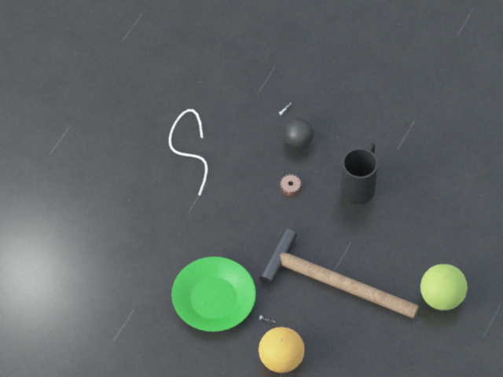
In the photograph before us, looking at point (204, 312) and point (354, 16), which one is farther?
point (354, 16)

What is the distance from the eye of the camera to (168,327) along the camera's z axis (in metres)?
3.132

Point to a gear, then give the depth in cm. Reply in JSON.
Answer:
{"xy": [287, 186], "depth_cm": 326.5}

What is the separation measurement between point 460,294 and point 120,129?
74.4cm

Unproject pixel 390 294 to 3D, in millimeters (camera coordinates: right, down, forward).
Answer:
(252, 193, 3136)

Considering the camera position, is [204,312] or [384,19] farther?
[384,19]

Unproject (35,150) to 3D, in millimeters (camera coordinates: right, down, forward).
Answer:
(-415, -73, 3328)

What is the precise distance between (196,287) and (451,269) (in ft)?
1.530

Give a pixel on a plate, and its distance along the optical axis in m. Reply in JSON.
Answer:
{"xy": [213, 294], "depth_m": 3.161}

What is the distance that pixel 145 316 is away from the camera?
3144 millimetres

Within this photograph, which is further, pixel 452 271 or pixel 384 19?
pixel 384 19

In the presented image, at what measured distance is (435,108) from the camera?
132.67 inches

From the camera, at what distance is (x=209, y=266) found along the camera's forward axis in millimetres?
3179

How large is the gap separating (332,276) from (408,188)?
0.826ft

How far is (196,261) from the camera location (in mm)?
3177

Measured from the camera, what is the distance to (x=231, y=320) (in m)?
3.122

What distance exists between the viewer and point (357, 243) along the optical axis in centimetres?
321.8

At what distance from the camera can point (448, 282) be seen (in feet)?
10.133

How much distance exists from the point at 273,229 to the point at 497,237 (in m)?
0.419
